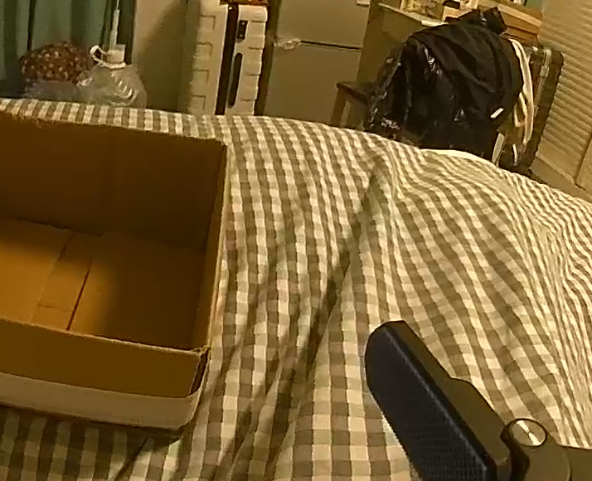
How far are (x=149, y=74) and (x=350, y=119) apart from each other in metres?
1.010

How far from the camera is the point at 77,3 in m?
1.991

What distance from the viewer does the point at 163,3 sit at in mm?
2028

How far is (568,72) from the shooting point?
8.035 feet

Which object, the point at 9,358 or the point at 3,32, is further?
the point at 3,32

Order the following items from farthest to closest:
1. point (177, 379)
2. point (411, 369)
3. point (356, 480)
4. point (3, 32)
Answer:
point (3, 32) → point (177, 379) → point (356, 480) → point (411, 369)

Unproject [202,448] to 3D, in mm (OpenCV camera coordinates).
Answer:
(-51, 130, 297)

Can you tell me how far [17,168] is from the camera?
35.9cm

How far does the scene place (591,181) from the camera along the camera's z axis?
236.9cm

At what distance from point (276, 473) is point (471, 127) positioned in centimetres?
134.0

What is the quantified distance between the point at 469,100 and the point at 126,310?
124.8 centimetres

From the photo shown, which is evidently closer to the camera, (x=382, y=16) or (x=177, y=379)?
(x=177, y=379)

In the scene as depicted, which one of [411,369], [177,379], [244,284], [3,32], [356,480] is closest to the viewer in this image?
[411,369]

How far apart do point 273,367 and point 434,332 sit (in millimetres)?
111

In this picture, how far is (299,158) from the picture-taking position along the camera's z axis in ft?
1.748

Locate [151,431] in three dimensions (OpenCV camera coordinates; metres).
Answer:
(-0.084, 0.122, 0.298)

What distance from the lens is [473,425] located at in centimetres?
8.0

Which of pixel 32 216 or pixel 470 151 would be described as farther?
pixel 470 151

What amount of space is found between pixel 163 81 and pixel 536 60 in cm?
185.9

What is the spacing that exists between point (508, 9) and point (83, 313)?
2.407 metres

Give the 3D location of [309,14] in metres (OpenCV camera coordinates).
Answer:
(0.086, -0.871, 1.874)

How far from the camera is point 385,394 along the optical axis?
105 millimetres

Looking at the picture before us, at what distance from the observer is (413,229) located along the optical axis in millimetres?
461
